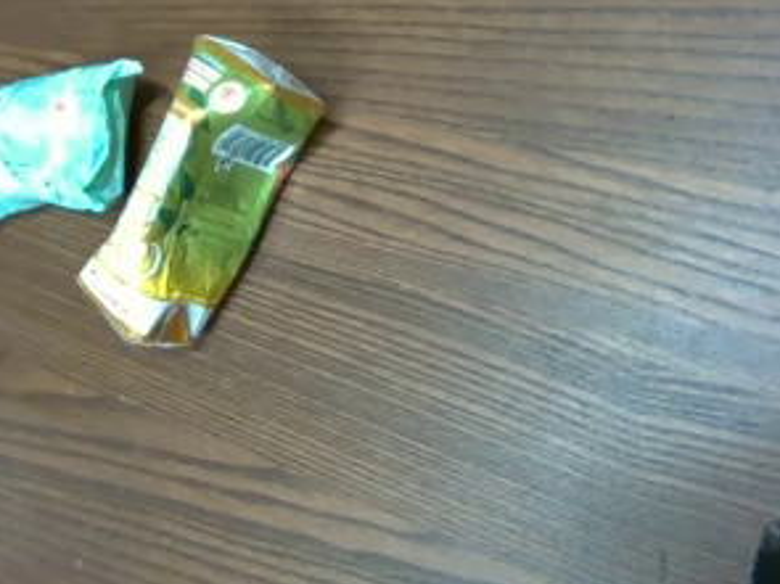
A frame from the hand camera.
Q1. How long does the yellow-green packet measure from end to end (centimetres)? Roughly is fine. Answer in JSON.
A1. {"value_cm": 13}

